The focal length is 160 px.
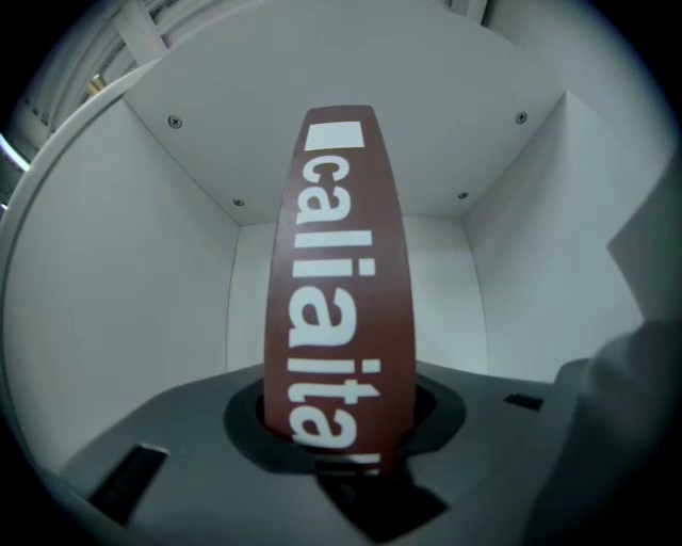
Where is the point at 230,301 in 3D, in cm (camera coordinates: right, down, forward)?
(-15.7, 4.1, 19.8)

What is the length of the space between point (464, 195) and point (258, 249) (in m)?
0.30

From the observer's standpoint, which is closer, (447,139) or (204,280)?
(447,139)

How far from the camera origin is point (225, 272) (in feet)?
0.64

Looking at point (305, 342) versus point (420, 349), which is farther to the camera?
point (420, 349)

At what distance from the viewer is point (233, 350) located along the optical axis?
0.18m

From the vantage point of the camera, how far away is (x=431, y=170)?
5.65 inches

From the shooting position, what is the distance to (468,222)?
212 millimetres

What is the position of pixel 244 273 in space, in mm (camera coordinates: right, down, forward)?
(-140, 2, 210)

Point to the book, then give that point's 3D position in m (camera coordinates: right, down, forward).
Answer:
(339, 288), at (-0.001, 0.004, 0.039)

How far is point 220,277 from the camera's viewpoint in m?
0.18

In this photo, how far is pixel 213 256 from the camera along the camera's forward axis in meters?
0.17

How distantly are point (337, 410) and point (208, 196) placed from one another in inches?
9.44

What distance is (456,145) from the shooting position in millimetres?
110

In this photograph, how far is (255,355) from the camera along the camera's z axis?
179 mm

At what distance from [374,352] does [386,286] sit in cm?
1.6

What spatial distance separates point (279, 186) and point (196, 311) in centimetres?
17.0

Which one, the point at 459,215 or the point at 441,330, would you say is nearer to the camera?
the point at 441,330
